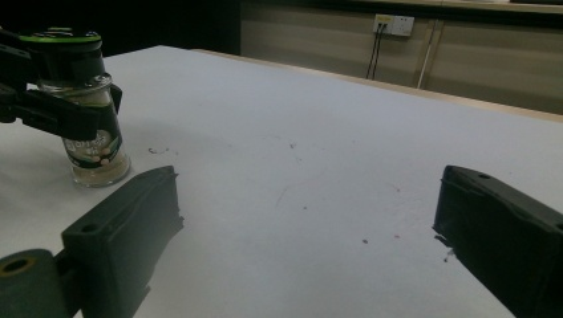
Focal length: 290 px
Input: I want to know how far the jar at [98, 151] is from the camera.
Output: 8.1 inches.
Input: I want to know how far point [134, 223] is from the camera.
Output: 2.6 inches.
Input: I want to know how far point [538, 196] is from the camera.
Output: 8.7 inches.
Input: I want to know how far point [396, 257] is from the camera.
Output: 6.7 inches.
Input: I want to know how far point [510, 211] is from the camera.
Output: 2.4 inches.
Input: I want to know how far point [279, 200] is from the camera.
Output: 8.3 inches.
